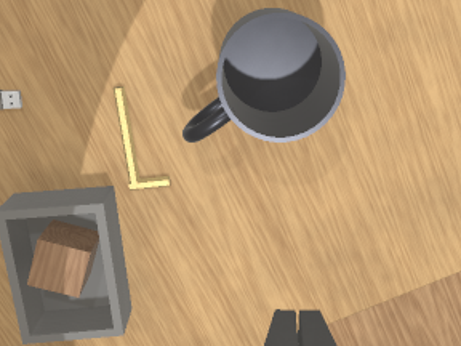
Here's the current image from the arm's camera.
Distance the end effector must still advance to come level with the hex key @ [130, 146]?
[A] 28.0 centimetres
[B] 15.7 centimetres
A
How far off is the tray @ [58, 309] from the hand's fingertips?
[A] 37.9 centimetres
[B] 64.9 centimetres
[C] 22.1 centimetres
A
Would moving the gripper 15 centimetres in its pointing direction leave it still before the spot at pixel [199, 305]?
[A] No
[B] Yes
B
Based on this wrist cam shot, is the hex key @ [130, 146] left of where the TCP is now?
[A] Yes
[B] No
A
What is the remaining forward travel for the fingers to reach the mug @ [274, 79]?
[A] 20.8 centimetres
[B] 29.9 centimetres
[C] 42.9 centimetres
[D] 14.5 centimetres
B
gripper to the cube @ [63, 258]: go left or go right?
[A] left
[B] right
A
